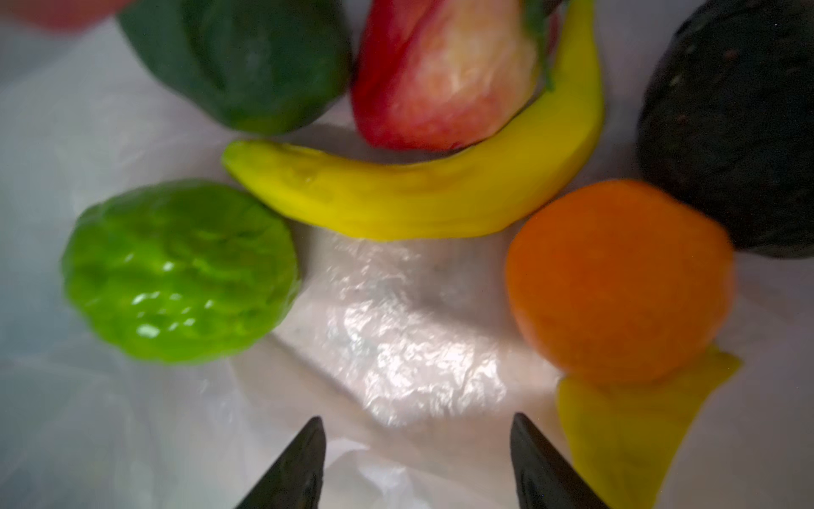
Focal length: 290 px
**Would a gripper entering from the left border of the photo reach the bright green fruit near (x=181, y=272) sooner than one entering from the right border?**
Yes

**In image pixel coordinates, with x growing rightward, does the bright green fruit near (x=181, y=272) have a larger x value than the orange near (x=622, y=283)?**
No

